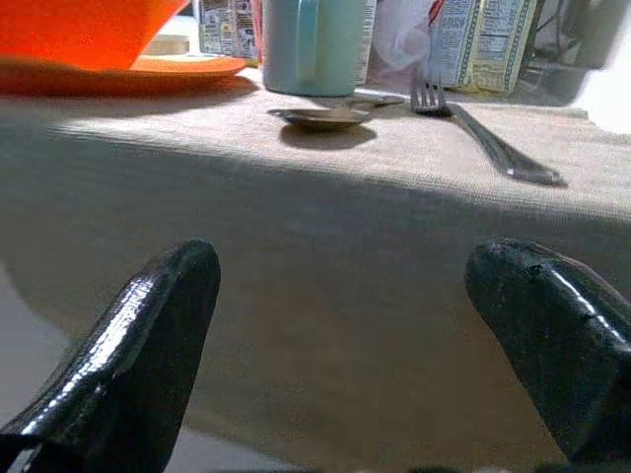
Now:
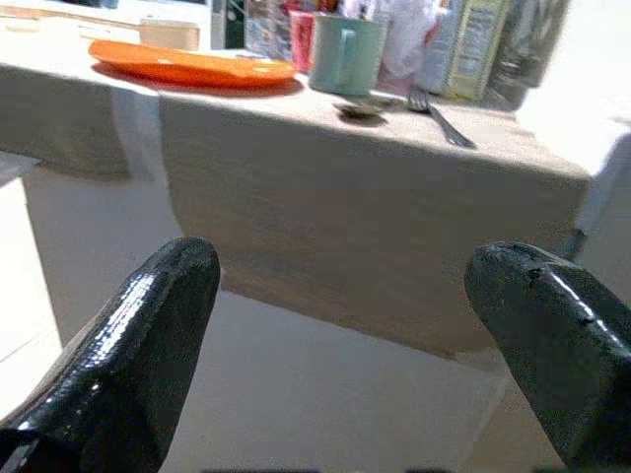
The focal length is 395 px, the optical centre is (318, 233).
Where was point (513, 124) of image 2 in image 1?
[584, 125]
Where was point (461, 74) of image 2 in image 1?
[486, 59]
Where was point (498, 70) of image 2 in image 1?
[531, 53]
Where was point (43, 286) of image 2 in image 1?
out of view
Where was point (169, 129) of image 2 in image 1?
out of view
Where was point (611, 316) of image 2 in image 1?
on the gripper
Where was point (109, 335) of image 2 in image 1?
on the gripper
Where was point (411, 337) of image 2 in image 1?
out of view
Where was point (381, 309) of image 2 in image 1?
out of view
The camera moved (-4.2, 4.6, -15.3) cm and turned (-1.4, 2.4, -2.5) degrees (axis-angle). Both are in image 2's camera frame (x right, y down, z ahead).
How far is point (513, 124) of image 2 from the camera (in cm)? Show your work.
Same point in image 1: (584, 125)
Lens distortion: small
With the camera's turn undone = (584, 125) rotated by (1.4, -2.4, 2.5) degrees = (567, 129)
Parallax in x = 567 - 513 = 54 px
Pixels from centre = 567 - 318 = 249 px
Depth = (focal length * move right - pixels from centre * move ahead) / parallax = (395 * (-4.2) - 249 * (-15.3)) / 54 = (-1659 - (-3809.7)) / 54 = 2150.7 / 54 = 39.8 cm
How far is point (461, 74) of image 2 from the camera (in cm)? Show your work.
Same point in image 1: (486, 59)
Lens distortion: small
With the camera's turn undone = (486, 59) rotated by (1.4, -2.4, 2.5) degrees = (476, 58)
Parallax in y = 58 - 74 = -16 px
Pixels from centre = 58 - 233 = -175 px
Depth = (focal length * move down - pixels from centre * move ahead) / parallax = (395 * 4.6 - (-175) * (-15.3)) / (-16) = (1817 - 2677.5) / (-16) = -860.5 / (-16) = 53.8 cm
